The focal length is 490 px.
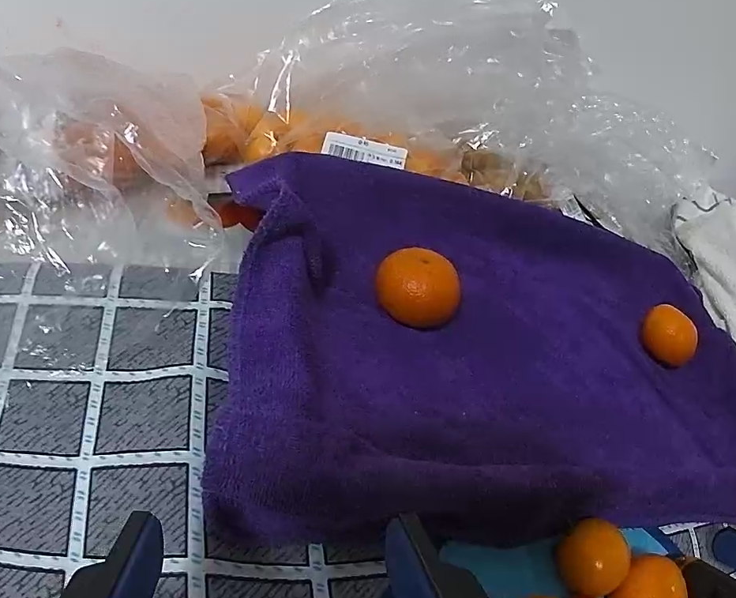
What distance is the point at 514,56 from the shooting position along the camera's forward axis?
0.375 meters

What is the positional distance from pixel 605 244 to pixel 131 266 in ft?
1.061

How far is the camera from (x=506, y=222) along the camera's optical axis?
0.320m

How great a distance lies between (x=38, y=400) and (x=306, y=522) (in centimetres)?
11.7

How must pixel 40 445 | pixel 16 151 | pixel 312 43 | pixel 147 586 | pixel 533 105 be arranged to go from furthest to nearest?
1. pixel 533 105
2. pixel 312 43
3. pixel 16 151
4. pixel 40 445
5. pixel 147 586

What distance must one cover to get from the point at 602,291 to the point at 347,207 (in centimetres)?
19.9

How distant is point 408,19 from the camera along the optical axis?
0.333 m

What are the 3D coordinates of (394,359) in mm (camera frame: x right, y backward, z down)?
(12, -219, 27)

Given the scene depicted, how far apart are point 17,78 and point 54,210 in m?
0.096

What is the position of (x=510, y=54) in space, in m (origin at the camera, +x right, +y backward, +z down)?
(0.131, -0.373, -0.216)

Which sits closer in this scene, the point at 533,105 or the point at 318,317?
the point at 318,317

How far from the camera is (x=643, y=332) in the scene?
30.1 centimetres

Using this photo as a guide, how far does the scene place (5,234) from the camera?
18.9 centimetres

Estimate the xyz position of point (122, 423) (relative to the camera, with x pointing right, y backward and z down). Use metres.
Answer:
(-0.090, -0.158, 0.044)

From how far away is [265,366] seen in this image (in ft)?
0.509

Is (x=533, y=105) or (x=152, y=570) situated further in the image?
(x=533, y=105)

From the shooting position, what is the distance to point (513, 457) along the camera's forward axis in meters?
0.196

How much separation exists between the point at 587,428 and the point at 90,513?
0.746 ft

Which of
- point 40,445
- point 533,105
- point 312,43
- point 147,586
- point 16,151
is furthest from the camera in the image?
point 533,105

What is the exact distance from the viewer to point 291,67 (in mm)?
321

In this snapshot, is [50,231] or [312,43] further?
[312,43]

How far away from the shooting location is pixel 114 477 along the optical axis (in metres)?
0.142

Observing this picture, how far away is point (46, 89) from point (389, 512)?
0.888ft
